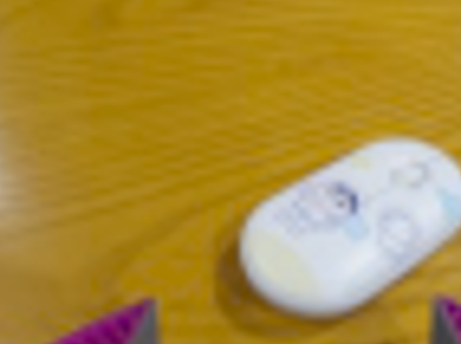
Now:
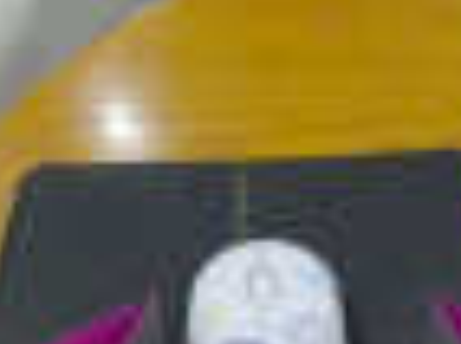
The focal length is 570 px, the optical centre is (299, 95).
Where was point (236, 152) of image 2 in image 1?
out of view
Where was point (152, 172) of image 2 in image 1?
out of view
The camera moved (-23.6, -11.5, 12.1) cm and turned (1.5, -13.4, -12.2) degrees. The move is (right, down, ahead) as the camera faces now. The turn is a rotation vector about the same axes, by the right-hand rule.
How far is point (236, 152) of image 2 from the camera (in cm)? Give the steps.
In image 1: out of view, so can't triangulate
Estimated depth: about 29.4 cm
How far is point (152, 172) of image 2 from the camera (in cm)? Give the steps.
In image 1: out of view, so can't triangulate
Estimated depth: about 28.0 cm
